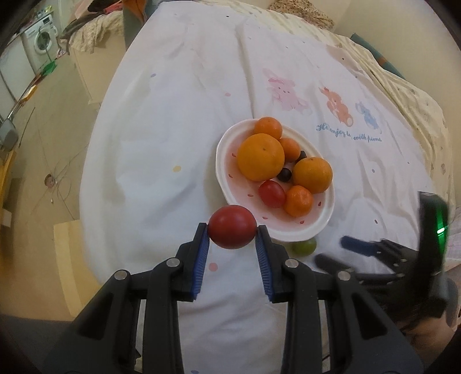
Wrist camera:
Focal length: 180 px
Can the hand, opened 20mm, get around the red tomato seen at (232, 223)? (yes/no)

No.

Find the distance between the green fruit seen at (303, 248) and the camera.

About 206mm.

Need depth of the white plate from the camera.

About 234mm.

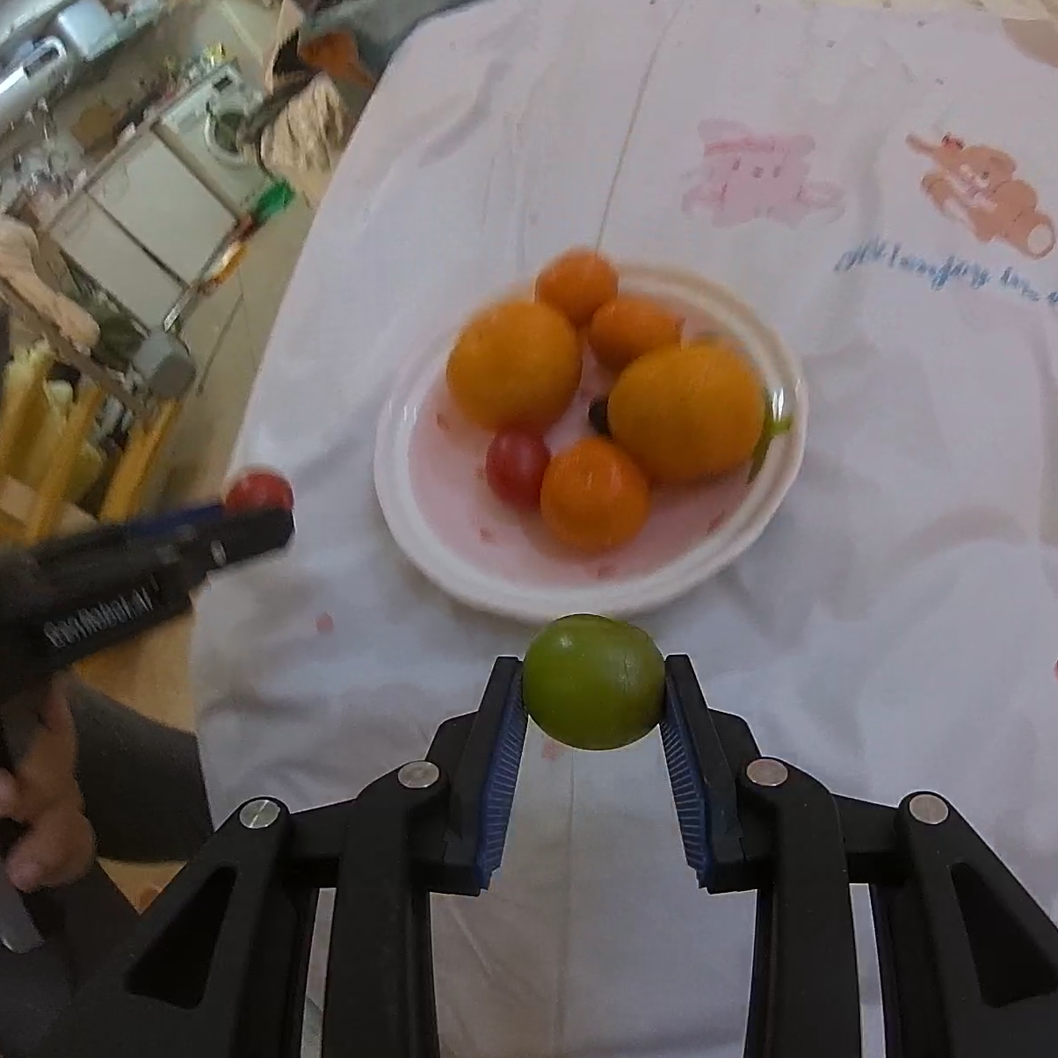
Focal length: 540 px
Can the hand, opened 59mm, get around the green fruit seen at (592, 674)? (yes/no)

Yes.

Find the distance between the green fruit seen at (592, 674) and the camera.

About 110mm.

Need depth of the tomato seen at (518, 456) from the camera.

About 226mm.

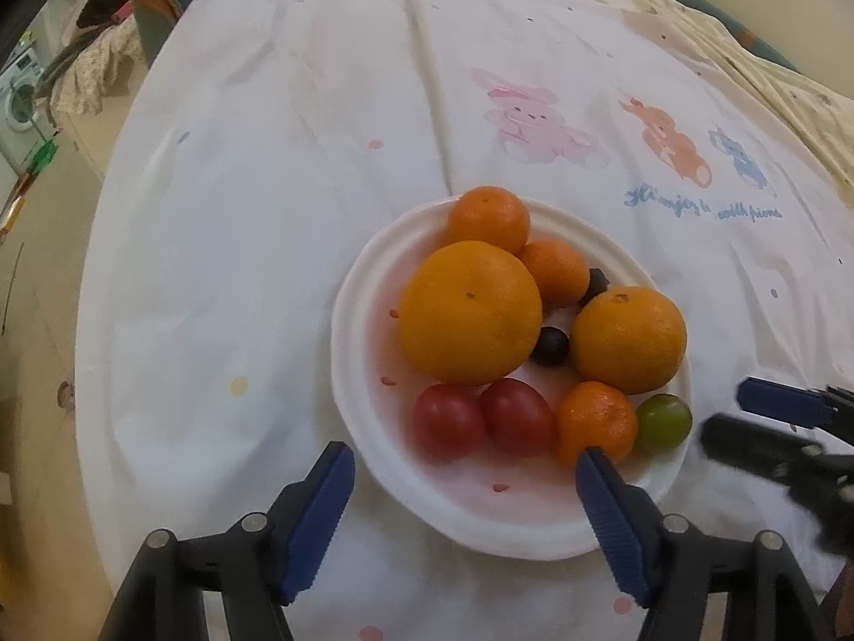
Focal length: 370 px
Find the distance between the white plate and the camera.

About 149mm.

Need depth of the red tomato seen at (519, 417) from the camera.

About 153mm.

